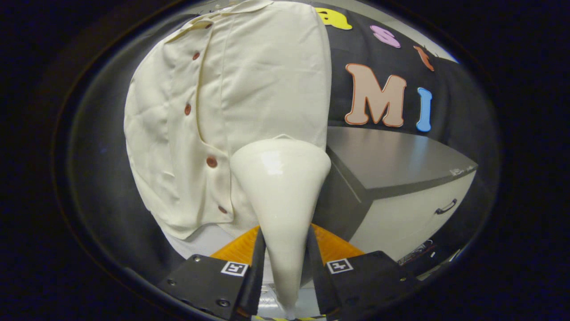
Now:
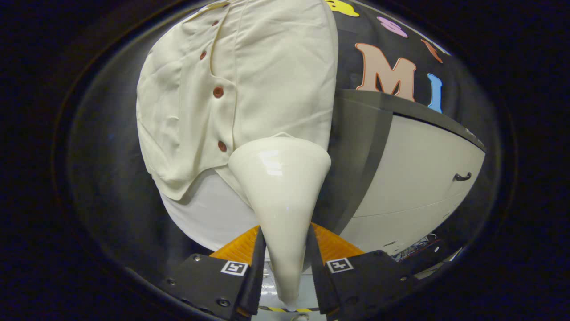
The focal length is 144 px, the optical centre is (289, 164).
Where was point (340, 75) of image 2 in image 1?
[329, 101]
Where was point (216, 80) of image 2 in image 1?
[207, 148]
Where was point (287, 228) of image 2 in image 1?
moved
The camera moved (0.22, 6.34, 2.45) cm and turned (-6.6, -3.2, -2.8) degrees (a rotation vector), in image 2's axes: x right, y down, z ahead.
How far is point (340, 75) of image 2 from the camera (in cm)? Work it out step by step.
In image 1: (329, 101)
Lens distortion: too large to triangulate
Depth ~ 40.0 cm
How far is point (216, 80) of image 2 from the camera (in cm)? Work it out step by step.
In image 1: (207, 148)
Lens distortion: too large to triangulate
Depth ~ 11.4 cm
